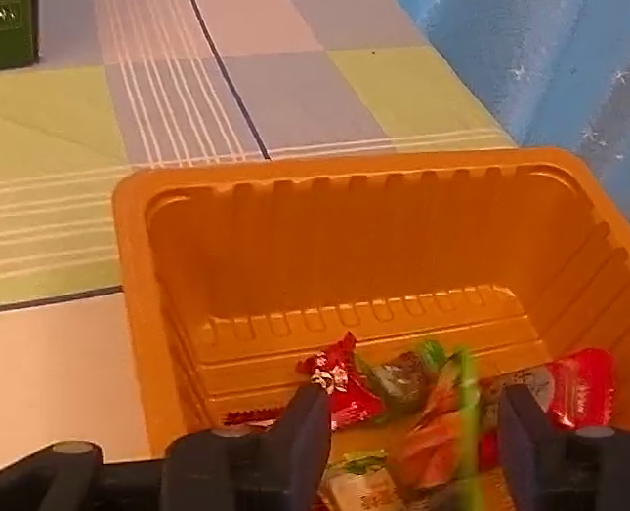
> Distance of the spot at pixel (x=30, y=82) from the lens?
40.8cm
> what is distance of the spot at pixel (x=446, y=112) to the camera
45.9cm
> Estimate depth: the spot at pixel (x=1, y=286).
31.0cm
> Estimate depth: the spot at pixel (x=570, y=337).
32.2cm
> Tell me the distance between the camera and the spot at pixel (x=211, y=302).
31.1cm
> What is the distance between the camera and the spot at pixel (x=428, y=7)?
81.6cm
